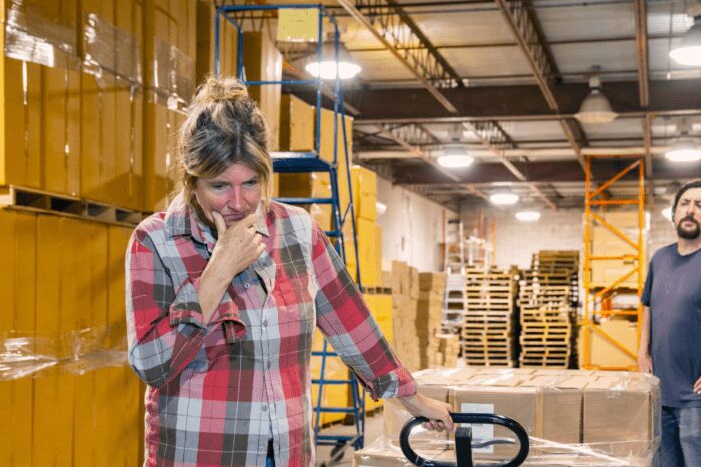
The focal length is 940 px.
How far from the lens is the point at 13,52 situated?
5.70 m

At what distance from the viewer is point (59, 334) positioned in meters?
6.14

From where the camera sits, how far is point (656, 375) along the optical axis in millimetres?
4286

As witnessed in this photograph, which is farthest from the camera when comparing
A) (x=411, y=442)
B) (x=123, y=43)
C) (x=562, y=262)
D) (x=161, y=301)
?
(x=562, y=262)

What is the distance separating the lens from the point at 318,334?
10.3 metres

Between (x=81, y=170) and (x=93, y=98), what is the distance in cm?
51

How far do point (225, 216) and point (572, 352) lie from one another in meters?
18.1

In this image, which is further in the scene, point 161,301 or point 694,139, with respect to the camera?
point 694,139

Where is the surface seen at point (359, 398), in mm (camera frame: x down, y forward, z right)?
(1507, 8495, 82)

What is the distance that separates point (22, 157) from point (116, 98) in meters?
1.22

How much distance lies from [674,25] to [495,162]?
443 inches

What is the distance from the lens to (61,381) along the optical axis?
20.0ft

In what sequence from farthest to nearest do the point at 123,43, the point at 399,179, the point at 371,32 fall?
1. the point at 399,179
2. the point at 371,32
3. the point at 123,43

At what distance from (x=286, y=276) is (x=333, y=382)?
19.1ft

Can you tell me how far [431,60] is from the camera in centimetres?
1473

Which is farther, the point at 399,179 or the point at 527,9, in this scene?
the point at 399,179

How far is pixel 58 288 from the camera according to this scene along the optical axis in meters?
6.15

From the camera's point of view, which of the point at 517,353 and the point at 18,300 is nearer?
the point at 18,300

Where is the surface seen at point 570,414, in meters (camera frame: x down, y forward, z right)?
(0.67, 3.38, 0.81)

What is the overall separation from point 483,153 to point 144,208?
1580cm

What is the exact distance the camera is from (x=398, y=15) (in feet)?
41.4

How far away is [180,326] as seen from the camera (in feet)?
6.08

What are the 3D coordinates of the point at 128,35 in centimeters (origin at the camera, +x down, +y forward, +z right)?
(-144, 702, -162)
